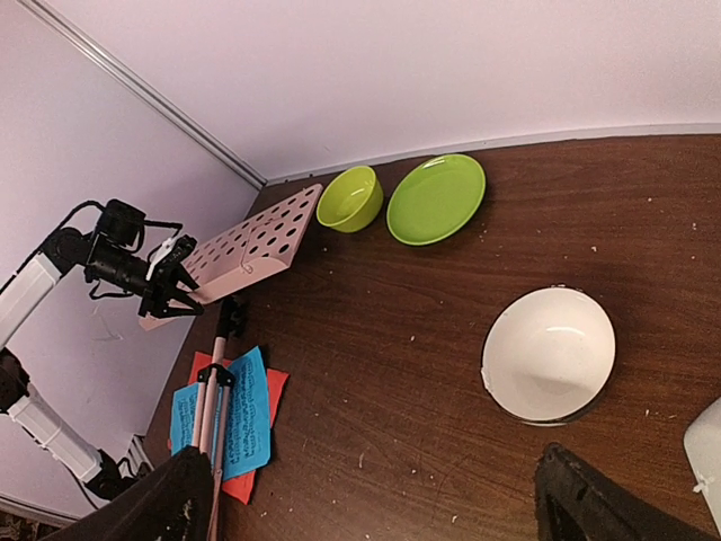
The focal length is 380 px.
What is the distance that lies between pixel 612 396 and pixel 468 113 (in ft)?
1.352

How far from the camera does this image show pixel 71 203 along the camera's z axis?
64.0cm

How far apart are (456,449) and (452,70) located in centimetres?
45.1

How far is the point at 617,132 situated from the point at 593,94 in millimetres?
58

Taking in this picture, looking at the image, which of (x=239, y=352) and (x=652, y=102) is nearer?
(x=652, y=102)

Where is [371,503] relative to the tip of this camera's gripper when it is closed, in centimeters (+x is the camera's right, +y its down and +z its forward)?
(0.4, 19.5, 26.2)

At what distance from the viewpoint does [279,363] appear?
0.556m

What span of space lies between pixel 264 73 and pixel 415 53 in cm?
28.7

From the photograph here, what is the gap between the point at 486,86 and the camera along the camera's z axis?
0.447m

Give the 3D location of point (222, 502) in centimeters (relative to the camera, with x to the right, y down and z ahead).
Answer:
(-21.9, 35.7, 48.0)

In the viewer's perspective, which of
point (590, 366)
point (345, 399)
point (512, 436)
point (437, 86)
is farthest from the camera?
point (437, 86)

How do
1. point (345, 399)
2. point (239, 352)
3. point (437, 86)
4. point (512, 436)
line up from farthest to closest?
point (239, 352) → point (437, 86) → point (345, 399) → point (512, 436)

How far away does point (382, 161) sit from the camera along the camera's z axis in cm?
67.2

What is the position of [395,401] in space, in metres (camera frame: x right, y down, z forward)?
(0.033, 0.147, 0.404)

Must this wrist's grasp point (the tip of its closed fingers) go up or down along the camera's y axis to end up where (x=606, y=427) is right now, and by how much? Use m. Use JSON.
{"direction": "down", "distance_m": 0.080}

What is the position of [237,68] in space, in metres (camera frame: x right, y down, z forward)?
(-0.233, -0.361, 0.600)

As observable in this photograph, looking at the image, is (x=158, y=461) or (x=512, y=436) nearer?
(x=512, y=436)

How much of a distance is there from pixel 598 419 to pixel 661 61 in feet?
1.230

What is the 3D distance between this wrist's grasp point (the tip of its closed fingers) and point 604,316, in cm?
24.5

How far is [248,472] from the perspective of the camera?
0.474 metres

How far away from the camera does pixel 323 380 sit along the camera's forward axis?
0.484 meters

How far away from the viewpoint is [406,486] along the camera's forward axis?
34.3 cm

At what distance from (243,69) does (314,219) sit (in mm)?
310

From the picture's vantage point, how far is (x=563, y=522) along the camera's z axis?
7.4 centimetres

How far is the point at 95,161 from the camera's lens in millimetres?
671

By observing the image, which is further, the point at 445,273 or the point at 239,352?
the point at 239,352

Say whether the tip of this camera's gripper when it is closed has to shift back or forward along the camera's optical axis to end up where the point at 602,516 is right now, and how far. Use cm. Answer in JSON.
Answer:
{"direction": "back", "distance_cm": 3.6}
